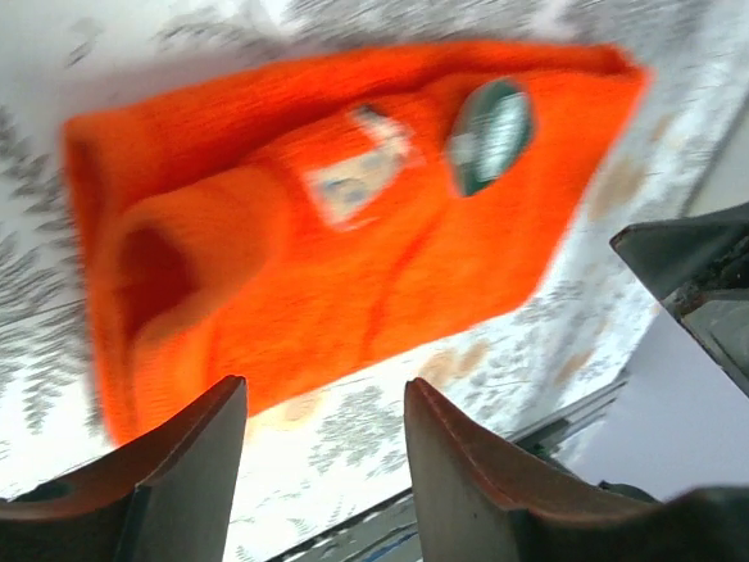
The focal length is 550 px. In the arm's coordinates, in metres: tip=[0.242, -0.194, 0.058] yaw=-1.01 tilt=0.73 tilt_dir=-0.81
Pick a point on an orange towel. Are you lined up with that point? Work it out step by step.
Orange towel: at (295, 311)
Going straight down, the gripper lands at: (244, 314)
Offset right in the picture ≈ 0.020 m
Offset up in the picture ≈ -0.010 m
Picture right, in the arm's axes = (cos(yaw), sin(yaw)) = (cos(-1.01), sin(-1.01)) = (0.532, -0.847)
Picture up, in the arm's axes = (-sin(yaw), cos(yaw)) = (0.847, 0.532)
Move = offset right × picture right + offset up × picture up = 0.020 × (0.532, -0.847) + (-0.010) × (0.847, 0.532) = (0.002, -0.022) m
New position = tip + move = (0.242, -0.194) + (0.002, -0.022) = (0.244, -0.216) m
Length of the move = √(0.002² + (-0.022)²) = 0.022 m
Lined up (within 0.02 m)? 0.022 ≥ 0.02, so no
